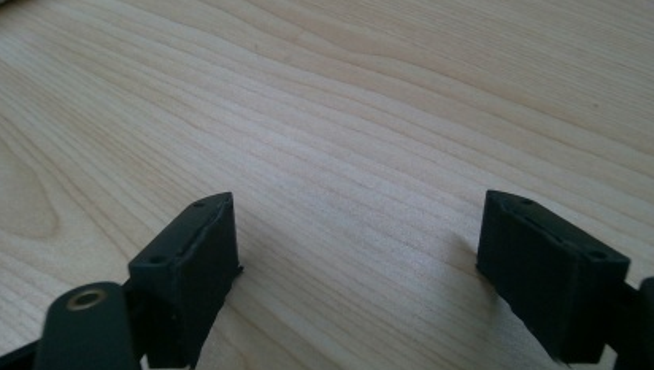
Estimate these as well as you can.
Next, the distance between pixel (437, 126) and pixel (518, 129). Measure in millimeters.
Somewhere around 31 millimeters.
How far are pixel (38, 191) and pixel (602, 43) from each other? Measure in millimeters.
Just about 239 millimeters.
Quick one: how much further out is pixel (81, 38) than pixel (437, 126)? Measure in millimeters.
That's about 25 millimeters.
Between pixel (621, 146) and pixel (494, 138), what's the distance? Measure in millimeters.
Around 48 millimeters, point to point.
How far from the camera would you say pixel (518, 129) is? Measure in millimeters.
132 millimeters or so.
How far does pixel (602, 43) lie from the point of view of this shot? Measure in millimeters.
It's roughly 157 millimeters from the lens.
